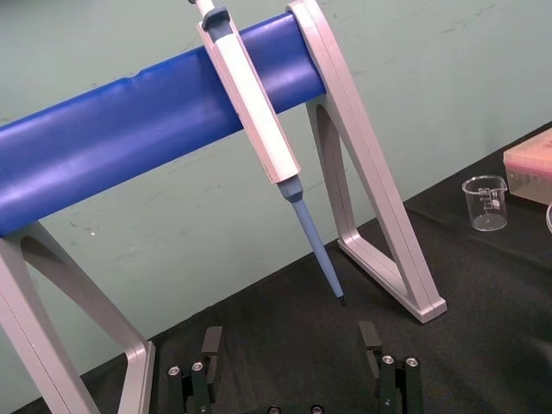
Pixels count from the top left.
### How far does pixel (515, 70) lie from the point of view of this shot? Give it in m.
0.801 m

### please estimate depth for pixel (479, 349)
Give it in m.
0.231 m

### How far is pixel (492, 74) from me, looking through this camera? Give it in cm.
78.5 cm

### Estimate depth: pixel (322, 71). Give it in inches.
10.0 in

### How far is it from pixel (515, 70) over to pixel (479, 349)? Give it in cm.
82.5 cm

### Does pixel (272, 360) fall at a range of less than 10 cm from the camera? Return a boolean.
false

